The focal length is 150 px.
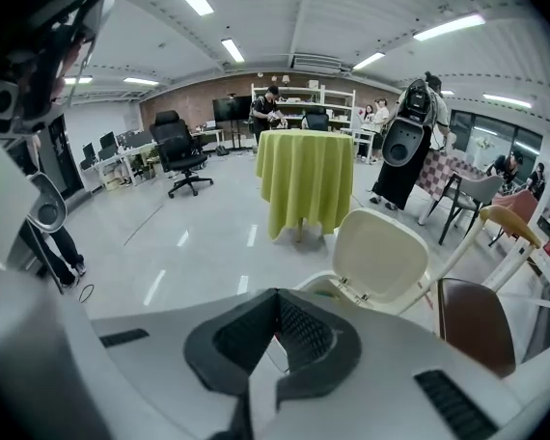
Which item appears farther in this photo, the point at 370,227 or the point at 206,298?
the point at 206,298

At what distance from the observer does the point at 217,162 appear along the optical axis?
3.345 m

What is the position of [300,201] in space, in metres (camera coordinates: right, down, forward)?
(0.146, -0.109, 0.822)

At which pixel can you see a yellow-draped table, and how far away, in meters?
[304,176], 0.745 meters

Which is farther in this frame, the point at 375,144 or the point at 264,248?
the point at 375,144

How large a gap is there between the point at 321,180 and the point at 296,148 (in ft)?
0.717

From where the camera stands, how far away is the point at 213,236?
3.688ft

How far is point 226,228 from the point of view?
1212 mm

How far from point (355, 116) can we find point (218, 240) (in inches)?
212.86

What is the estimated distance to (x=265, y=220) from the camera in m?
1.290

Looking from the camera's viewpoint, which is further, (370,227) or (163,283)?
(163,283)

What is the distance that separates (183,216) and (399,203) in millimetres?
2281

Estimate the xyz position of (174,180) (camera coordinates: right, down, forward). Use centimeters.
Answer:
(-188.5, -72.5, 238.7)

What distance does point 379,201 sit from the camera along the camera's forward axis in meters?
1.558

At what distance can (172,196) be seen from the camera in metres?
1.759

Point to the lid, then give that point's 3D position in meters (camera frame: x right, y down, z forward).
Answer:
[387, 260], at (0.212, 0.077, 0.227)

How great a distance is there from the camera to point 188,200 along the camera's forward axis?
1.680 metres

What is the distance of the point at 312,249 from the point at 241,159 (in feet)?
10.426

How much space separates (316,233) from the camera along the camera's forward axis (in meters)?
1.123
